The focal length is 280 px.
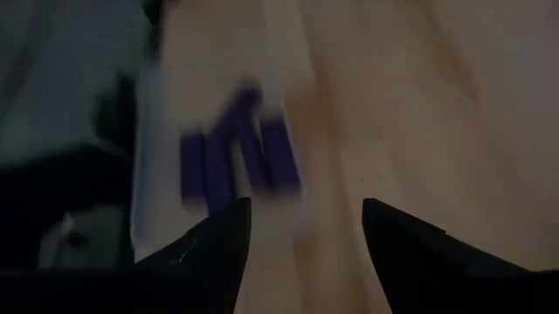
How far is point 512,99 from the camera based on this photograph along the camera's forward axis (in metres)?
0.254

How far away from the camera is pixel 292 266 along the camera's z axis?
0.762ft

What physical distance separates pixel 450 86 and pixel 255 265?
0.249 m

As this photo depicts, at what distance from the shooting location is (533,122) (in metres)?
0.240

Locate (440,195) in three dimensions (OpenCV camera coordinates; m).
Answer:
(0.129, 0.031, 0.230)

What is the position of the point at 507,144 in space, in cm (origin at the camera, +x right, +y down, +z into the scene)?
(19.0, -1.2, 23.6)

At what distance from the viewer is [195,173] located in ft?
0.911

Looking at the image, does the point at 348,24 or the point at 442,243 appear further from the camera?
the point at 348,24

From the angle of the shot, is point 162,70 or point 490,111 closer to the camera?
point 490,111

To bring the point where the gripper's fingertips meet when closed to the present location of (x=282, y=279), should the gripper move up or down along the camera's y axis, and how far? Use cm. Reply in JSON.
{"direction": "down", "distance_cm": 8.0}

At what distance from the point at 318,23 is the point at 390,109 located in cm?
16.3

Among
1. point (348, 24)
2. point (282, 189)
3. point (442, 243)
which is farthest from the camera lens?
point (348, 24)

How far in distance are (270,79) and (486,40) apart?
9.12 inches

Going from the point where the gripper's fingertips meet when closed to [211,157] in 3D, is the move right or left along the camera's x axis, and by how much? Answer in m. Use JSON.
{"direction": "left", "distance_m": 0.079}

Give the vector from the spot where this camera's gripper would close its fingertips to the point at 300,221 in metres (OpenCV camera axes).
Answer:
(0.005, 0.037, 0.139)

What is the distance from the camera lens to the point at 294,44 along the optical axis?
35.8 cm

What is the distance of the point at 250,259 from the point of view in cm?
24.3

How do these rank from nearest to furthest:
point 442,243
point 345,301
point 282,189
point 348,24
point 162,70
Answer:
point 442,243 → point 345,301 → point 282,189 → point 348,24 → point 162,70

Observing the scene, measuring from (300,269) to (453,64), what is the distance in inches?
9.89

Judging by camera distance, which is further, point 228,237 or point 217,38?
point 217,38

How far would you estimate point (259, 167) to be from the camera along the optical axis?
0.258 m

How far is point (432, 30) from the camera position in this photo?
0.314 m

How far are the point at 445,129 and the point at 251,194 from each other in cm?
18.7

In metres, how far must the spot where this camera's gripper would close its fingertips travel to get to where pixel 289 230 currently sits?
0.145

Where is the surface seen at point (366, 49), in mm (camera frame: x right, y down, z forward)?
(97, -125, 325)

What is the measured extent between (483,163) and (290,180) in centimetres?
16.1

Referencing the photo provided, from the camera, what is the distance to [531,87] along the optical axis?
0.836 ft
